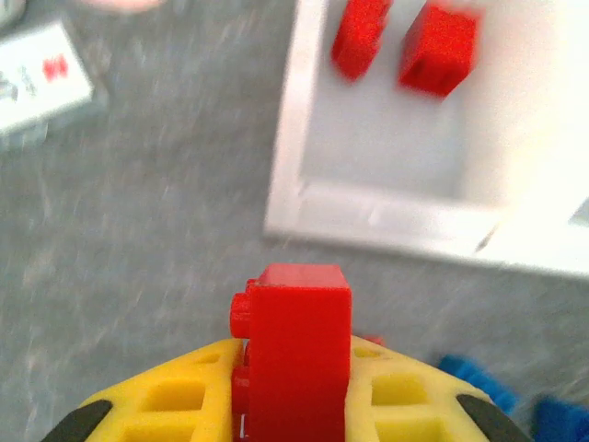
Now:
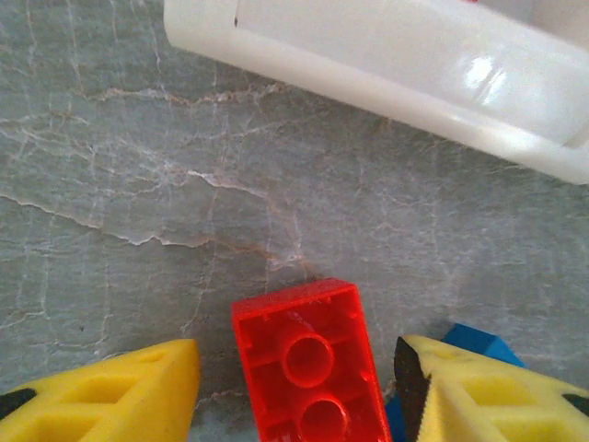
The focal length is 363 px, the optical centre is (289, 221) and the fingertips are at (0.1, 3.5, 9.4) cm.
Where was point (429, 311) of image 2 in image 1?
[428, 347]
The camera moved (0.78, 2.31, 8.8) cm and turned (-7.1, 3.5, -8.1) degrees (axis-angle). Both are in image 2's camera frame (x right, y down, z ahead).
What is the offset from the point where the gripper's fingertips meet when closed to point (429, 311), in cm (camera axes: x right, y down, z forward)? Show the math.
In image 1: (428, 347)
Lens distortion: small
Without the rotation = (428, 347) rotated by (7.1, -3.5, 8.1) degrees = (384, 312)
Shift in x = 384 - 429 = -45 px
Pixels from centre = 384 - 289 = 95 px
Depth = (focal length * move right - pixels from centre * move ahead) / shift = (363 * 0.78 - 95 * 8.8) / (-45) = (283.14 - 836) / (-45) = -552.86 / (-45) = 12.3 cm
Right of the camera = (x - centre x) * depth / focal length = (429 - 289) * 12.3 / 363 = 4.7 cm
Down from the camera = (y - centre y) * depth / focal length = (311 - 221) * 12.3 / 363 = 3.0 cm
Offset = (right, down, depth) - fingertips = (4.7, 3.0, 12.3) - (0.1, 3.5, 9.4) = (4.6, -0.5, 2.9) cm
Would the fingertips close on that exact spot? no
